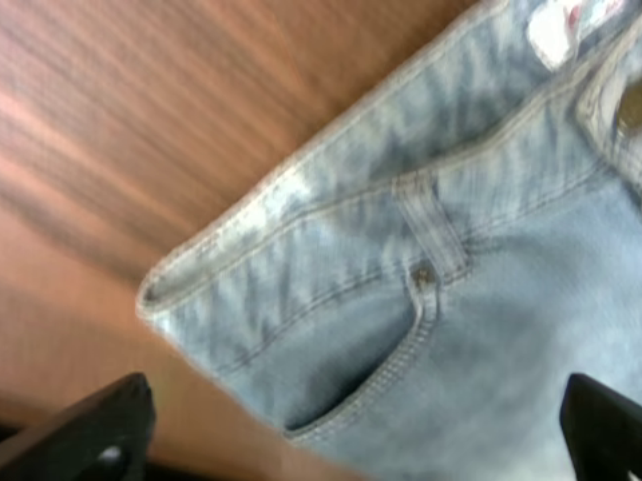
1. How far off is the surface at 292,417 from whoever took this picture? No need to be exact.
Around 209mm.
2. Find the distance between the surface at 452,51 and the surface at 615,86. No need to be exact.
Around 60mm.
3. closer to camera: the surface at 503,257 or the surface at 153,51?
The surface at 153,51.
